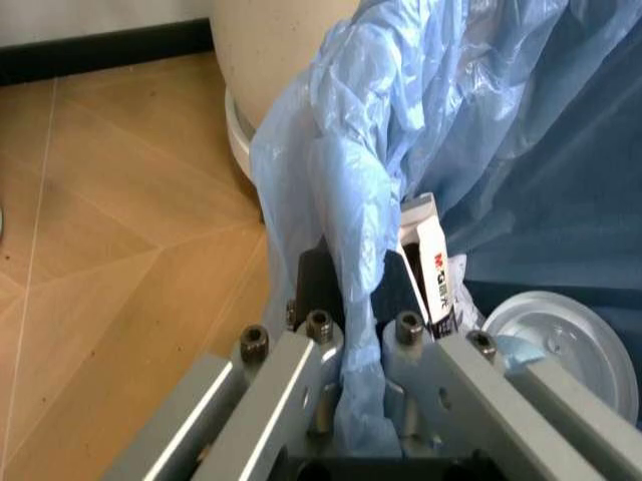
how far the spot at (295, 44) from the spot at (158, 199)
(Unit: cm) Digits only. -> 37.4
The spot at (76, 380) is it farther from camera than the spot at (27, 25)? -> no
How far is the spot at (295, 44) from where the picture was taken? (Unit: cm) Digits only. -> 35.4
